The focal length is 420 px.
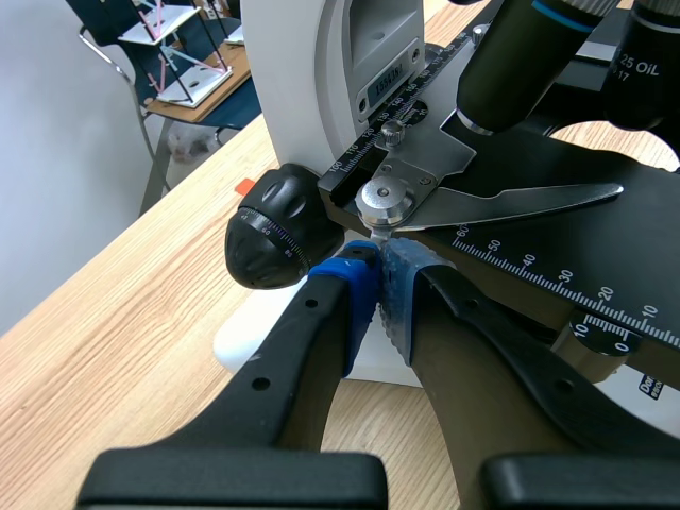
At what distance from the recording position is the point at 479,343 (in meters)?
0.080

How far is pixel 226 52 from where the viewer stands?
1.149 m

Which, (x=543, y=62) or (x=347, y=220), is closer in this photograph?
(x=543, y=62)

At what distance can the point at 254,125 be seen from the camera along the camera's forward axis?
47.6 centimetres

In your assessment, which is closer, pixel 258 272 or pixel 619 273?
pixel 619 273

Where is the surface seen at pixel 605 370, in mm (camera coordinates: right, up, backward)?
(64, -26, -101)

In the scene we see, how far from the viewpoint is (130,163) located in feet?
4.239

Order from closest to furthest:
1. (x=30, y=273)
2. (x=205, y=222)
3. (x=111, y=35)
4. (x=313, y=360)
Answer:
(x=313, y=360) → (x=205, y=222) → (x=111, y=35) → (x=30, y=273)

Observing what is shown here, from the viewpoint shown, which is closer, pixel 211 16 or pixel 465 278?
pixel 465 278

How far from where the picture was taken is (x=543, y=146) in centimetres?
13.1

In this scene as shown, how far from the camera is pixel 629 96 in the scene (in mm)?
119

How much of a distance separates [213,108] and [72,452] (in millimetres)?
901

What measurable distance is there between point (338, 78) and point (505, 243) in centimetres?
8.9

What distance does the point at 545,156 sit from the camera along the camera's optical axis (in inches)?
5.06

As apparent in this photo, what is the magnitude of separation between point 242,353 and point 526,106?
222mm

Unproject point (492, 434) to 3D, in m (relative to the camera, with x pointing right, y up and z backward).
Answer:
(0.028, -0.032, -0.078)

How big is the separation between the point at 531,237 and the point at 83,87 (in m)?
1.358

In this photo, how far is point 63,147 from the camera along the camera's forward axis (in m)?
1.101

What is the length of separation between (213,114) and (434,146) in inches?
39.90

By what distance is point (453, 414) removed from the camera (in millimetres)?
94

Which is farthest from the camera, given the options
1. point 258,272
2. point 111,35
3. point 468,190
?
point 111,35

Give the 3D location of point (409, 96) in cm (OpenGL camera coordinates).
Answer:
(2.5, 6.3, -15.7)
